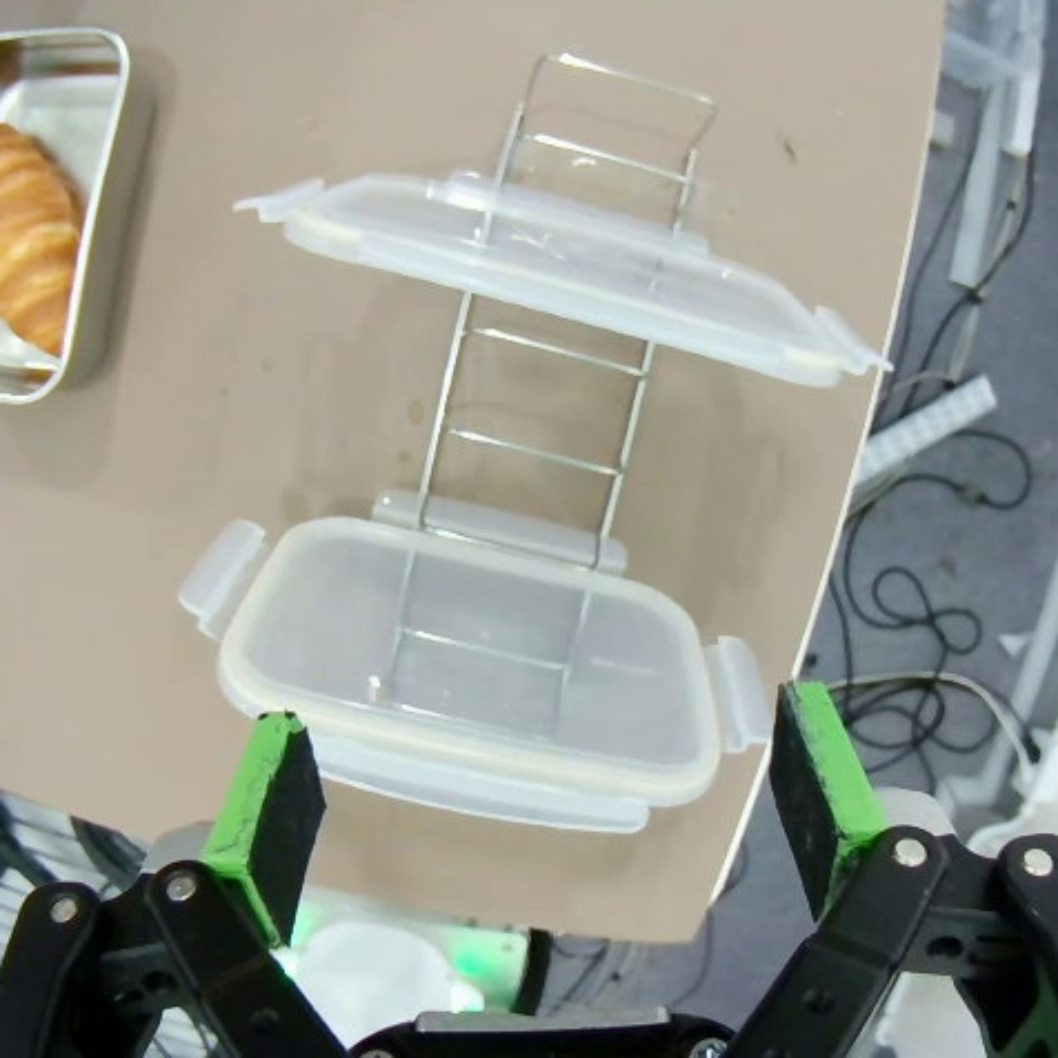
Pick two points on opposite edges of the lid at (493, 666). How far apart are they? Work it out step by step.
Real size ≈ 18.5 cm
Edge pixels: (238, 609), (713, 715)
Apparent size = sqrt((713 - 238)^2 + (715 - 609)^2) = 487 px
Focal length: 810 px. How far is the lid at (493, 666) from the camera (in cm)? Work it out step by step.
Depth = focal length * real size / apparent size = 810 * 18.5 / 487 = 30.8 cm
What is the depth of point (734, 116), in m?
0.358
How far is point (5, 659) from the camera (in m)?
0.400
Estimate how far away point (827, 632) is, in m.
1.414
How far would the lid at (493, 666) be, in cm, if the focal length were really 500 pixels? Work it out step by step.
Depth = focal length * real size / apparent size = 500 * 18.5 / 487 = 19.0 cm
